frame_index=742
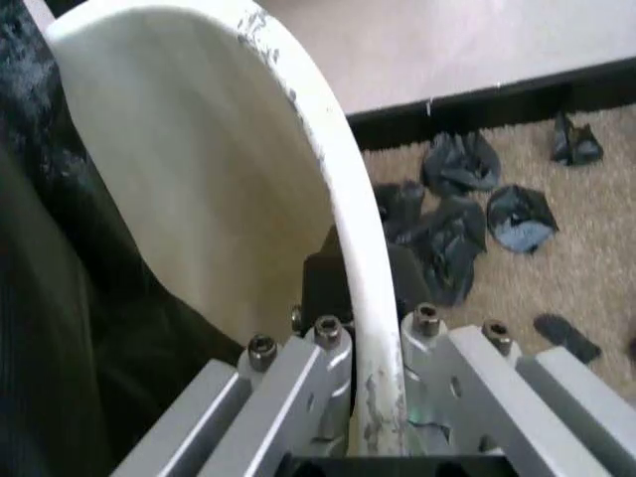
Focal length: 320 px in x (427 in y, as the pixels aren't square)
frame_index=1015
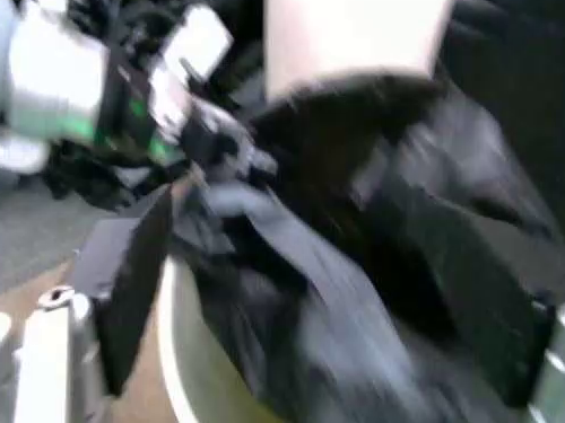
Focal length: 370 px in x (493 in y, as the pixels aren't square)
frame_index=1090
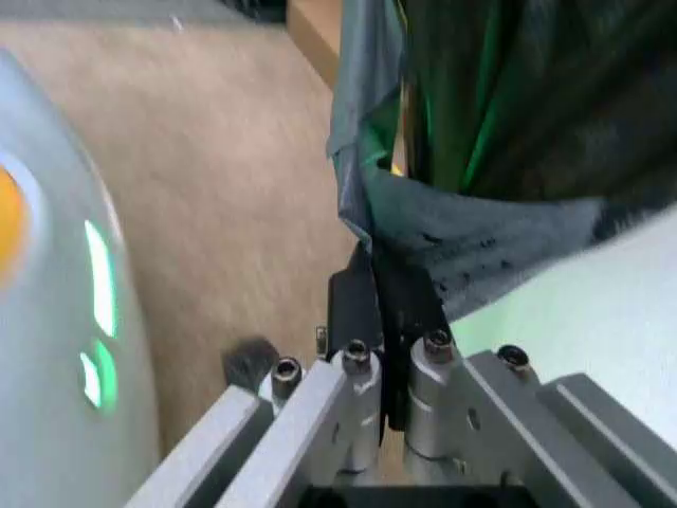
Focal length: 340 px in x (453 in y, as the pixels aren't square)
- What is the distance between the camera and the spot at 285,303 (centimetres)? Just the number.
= 42
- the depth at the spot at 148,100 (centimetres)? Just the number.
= 54
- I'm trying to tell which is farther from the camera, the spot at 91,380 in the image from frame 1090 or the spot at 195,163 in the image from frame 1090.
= spot at 195,163 in the image from frame 1090
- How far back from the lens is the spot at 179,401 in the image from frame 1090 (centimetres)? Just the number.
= 35
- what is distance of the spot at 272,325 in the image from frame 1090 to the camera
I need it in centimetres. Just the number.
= 40
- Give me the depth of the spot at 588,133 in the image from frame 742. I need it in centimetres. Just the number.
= 36
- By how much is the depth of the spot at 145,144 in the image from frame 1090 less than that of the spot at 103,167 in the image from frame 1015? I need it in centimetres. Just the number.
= 32
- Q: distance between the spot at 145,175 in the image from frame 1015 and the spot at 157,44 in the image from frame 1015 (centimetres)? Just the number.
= 22
